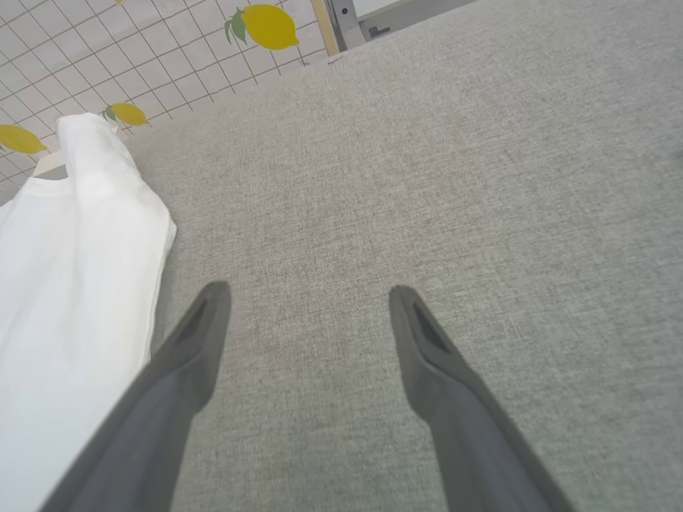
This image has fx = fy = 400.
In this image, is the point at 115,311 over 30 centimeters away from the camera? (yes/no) No.
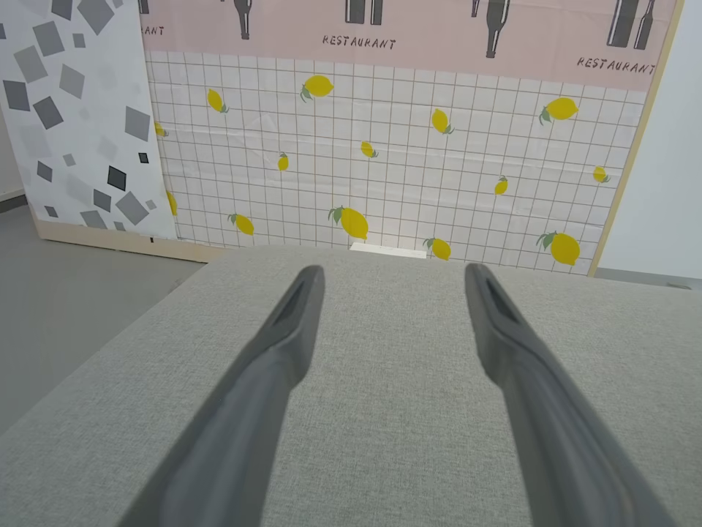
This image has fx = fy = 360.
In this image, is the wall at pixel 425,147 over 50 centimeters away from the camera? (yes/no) Yes.
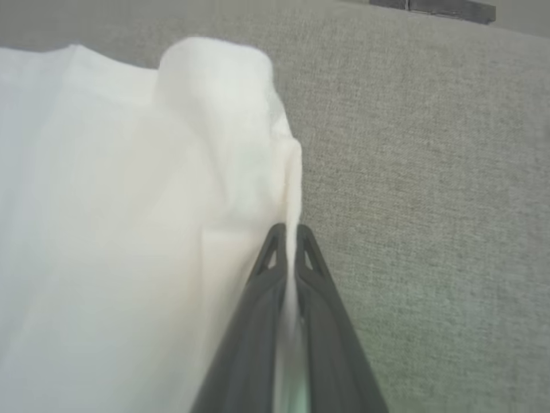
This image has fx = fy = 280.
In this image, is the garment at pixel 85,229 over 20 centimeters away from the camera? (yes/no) No.
